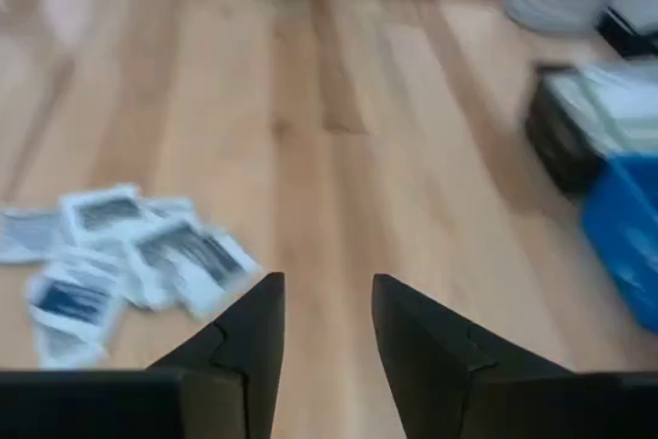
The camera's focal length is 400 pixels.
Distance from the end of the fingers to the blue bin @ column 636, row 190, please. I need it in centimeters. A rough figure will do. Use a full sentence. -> The Euclidean distance from the gripper fingertips to the blue bin @ column 636, row 190 is 24 centimeters.
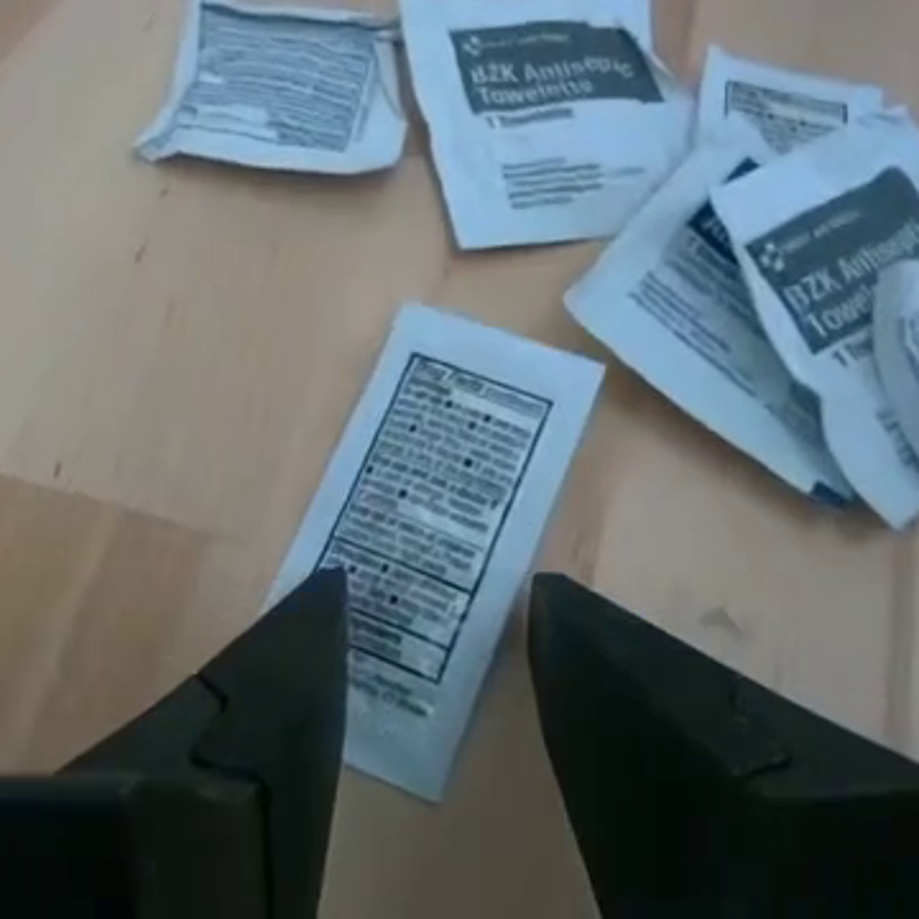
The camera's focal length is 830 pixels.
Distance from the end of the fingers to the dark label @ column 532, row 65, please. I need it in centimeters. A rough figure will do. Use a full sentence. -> The Euclidean distance from the gripper fingertips to the dark label @ column 532, row 65 is 10 centimeters.
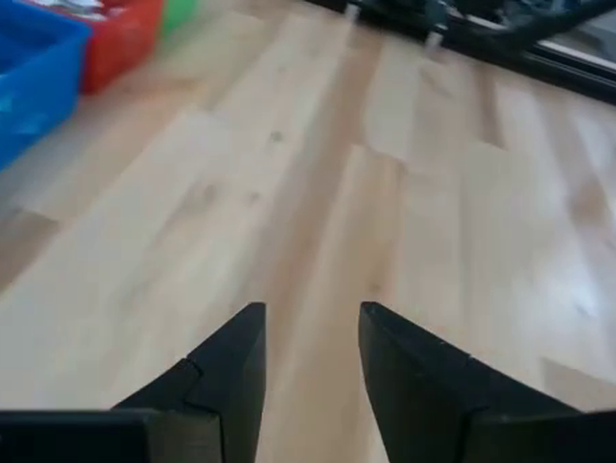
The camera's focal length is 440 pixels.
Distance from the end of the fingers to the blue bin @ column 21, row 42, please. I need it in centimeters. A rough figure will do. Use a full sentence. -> The Euclidean distance from the gripper fingertips to the blue bin @ column 21, row 42 is 29 centimeters.
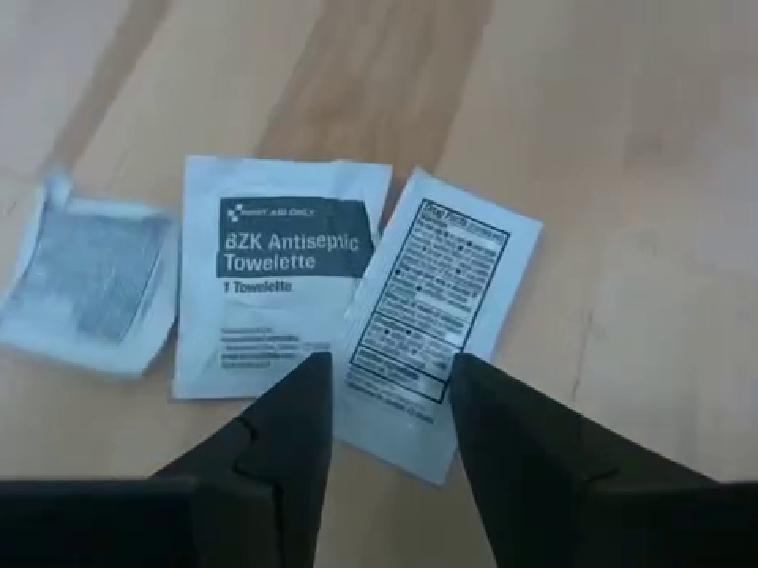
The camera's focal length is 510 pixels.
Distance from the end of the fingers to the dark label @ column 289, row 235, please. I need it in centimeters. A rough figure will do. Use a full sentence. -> The Euclidean distance from the gripper fingertips to the dark label @ column 289, row 235 is 4 centimeters.
